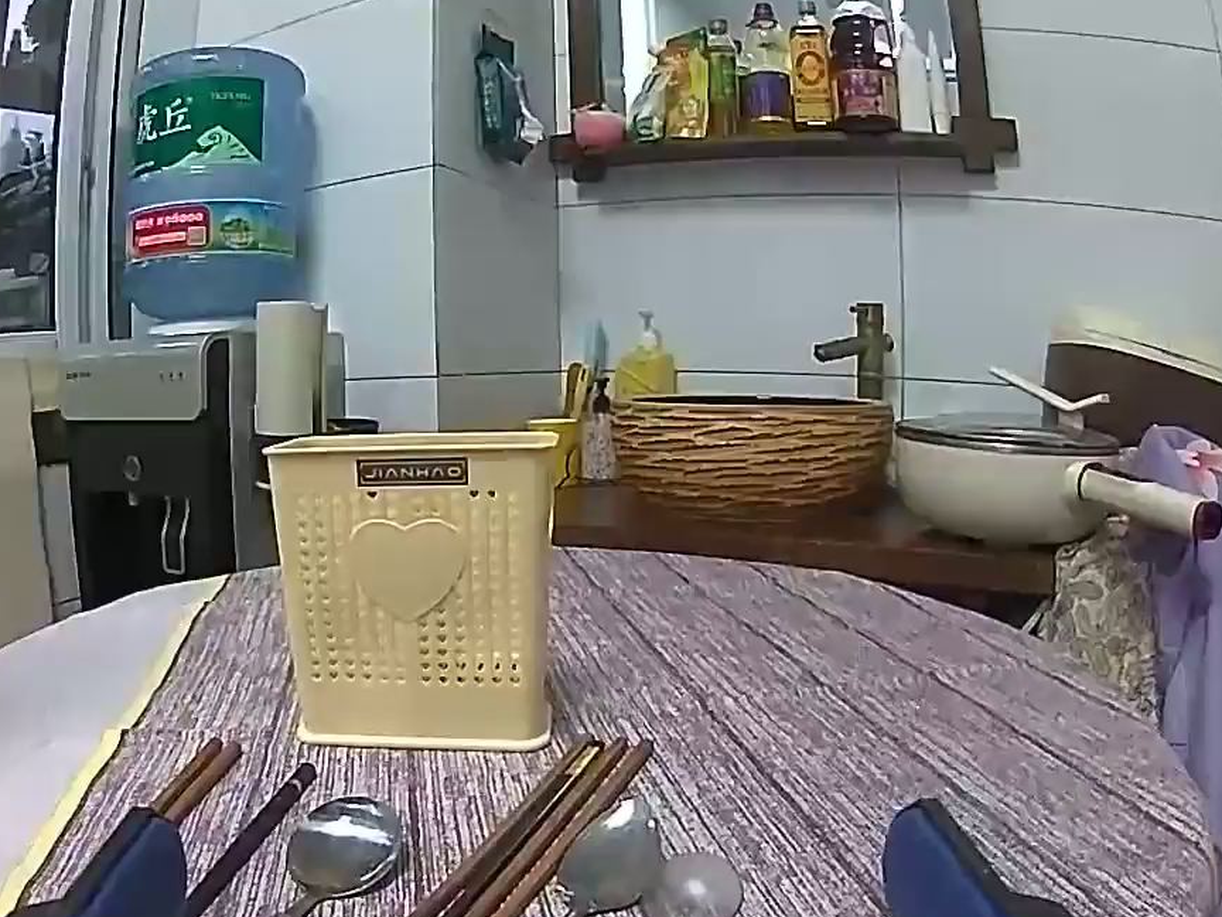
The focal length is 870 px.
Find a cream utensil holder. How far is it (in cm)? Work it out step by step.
Location: (416, 544)
Edge pixels: (283, 590), (548, 590)
Size in pixels = 548 - 283 = 265 px
Actual size ≈ 13.2 cm
Depth = focal length · actual size / size in pixels = 870 · 13.2 / 265 = 43.3 cm
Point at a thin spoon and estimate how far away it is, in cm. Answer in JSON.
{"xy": [699, 895], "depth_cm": 28.9}
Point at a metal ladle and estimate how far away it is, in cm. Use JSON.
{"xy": [613, 862], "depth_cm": 30.8}
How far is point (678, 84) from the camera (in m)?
1.231
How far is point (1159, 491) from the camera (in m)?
0.664
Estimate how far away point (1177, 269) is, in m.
1.019
